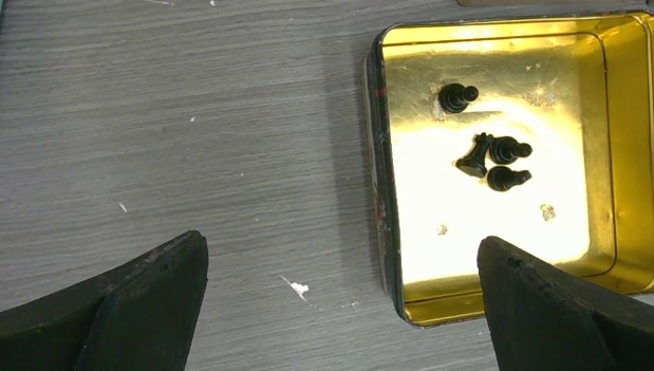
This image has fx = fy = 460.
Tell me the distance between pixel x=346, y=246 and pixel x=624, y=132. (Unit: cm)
~20.0 centimetres
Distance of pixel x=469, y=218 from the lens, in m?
~0.303 metres
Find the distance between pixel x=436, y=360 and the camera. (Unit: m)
~0.309 metres
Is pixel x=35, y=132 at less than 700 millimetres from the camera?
Yes
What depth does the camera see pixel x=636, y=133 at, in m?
~0.282 metres
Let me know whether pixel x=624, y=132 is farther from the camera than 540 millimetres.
No
